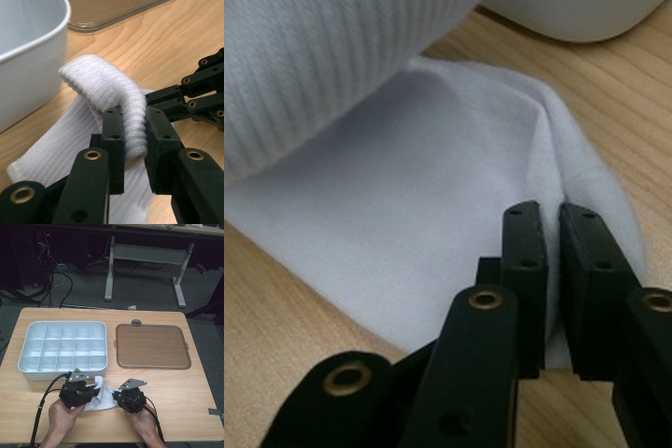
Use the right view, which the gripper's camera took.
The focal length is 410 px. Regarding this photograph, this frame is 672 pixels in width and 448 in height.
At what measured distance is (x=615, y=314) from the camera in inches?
2.72

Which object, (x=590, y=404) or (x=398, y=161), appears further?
(x=398, y=161)

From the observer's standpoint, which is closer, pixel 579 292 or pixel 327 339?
pixel 579 292

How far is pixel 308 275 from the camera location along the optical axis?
0.376ft

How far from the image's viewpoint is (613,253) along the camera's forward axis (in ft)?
0.241

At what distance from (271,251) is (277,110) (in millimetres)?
41

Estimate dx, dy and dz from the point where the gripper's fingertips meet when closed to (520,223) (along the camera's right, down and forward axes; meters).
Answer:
(-0.011, -0.007, -0.020)

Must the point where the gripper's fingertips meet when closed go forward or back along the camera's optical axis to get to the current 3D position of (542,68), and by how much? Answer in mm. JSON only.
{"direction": "forward", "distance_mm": 37}

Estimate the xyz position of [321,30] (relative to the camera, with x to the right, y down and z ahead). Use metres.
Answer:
(-0.028, -0.043, 0.096)

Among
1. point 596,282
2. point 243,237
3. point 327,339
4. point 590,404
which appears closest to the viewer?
point 596,282

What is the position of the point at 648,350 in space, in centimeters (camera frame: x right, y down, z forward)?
(3.0, 1.9, 5.6)

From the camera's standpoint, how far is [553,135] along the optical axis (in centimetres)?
11.4

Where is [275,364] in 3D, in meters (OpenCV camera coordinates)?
(-0.046, 0.038, 0.119)

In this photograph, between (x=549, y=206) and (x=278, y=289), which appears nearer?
(x=549, y=206)

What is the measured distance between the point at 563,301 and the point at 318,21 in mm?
82

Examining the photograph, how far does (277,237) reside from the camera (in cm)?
12.1

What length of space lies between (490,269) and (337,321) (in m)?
0.048

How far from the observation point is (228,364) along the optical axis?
12.2 centimetres

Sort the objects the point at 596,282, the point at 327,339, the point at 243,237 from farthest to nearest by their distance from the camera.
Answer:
1. the point at 243,237
2. the point at 327,339
3. the point at 596,282

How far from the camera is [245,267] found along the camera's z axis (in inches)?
5.30

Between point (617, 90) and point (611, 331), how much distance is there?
0.098 m

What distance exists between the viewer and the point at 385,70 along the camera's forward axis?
0.113 m

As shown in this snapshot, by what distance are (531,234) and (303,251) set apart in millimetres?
62

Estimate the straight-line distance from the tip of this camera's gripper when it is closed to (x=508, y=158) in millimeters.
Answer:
29

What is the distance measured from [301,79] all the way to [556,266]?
0.244 ft

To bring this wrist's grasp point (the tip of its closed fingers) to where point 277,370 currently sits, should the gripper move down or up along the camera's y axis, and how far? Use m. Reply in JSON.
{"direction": "down", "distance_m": 0.033}

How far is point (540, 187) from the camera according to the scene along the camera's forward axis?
0.107 metres
